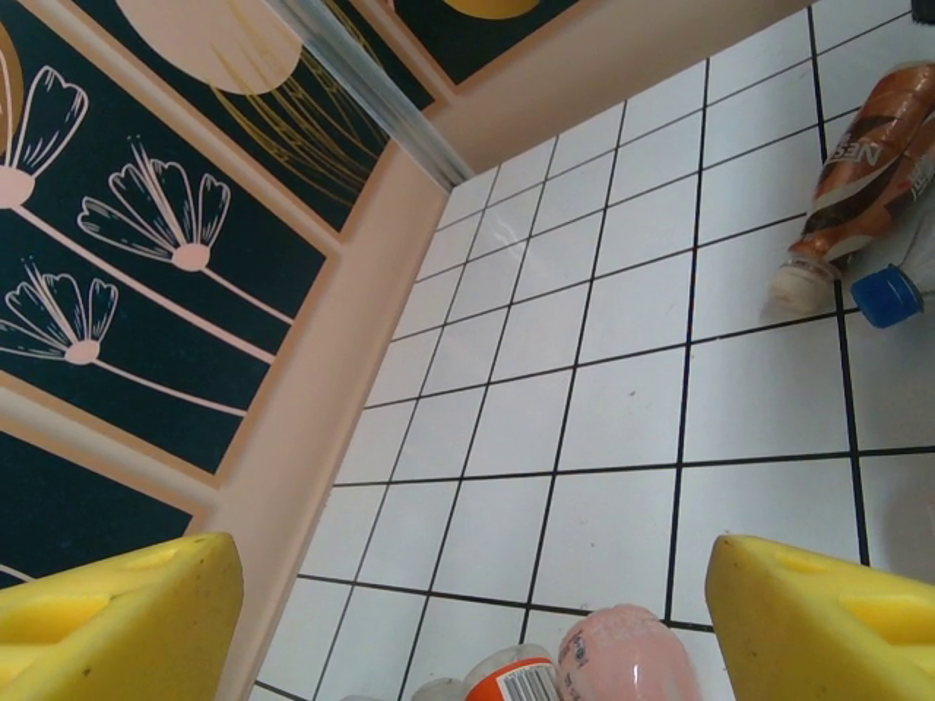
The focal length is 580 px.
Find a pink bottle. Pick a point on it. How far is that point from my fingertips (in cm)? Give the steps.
Where the fingertips would meet: at (473, 564), depth ≈ 9.4 cm
Pink bottle: at (618, 656), depth ≈ 27.4 cm
Forward = object depth - fingertip depth = 27.4 - 9.4 = 18.0 cm
Right of the fingertips ≈ 7.2 cm
Down from the fingertips ≈ 11.0 cm
Straight-line distance = √(forward² + right² + down²) = √(18.0² + 7.2² + 11.0²) = 22.3 cm
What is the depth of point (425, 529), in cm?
50.8
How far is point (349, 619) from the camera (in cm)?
50.8
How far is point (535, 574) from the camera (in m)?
0.409
